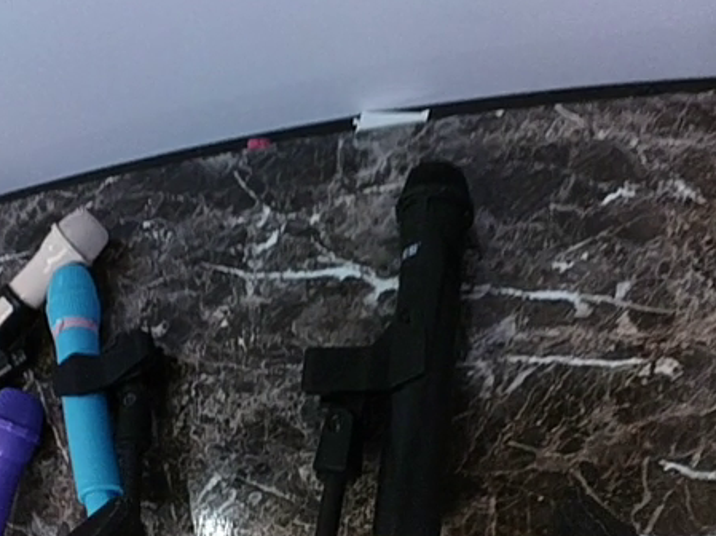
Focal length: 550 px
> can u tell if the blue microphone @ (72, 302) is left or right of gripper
Left.
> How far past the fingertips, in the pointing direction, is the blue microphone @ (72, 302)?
Approximately 26.8cm.
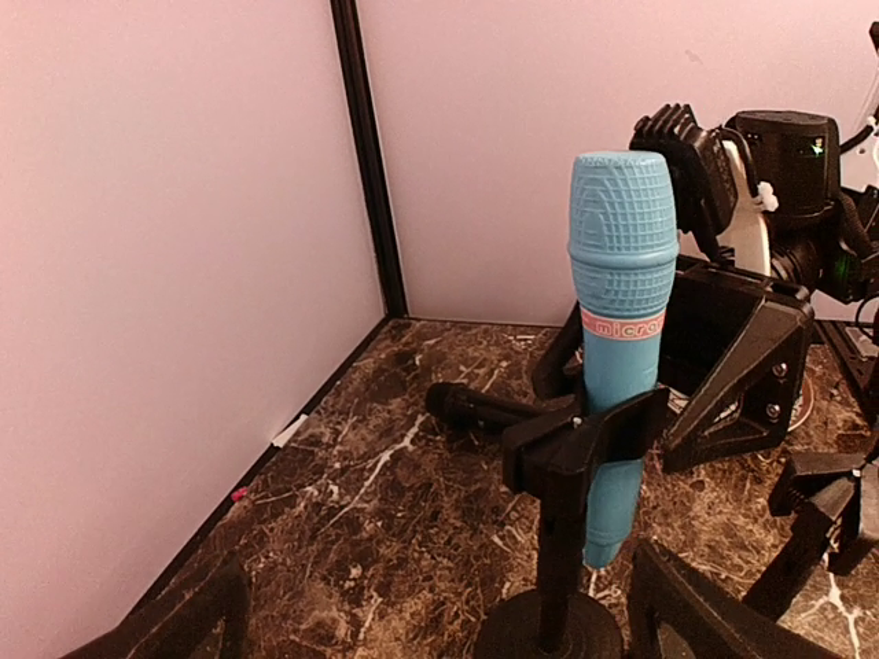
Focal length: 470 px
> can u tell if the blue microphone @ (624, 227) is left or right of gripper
Right.
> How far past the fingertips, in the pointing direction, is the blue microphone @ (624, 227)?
Approximately 7.9cm.
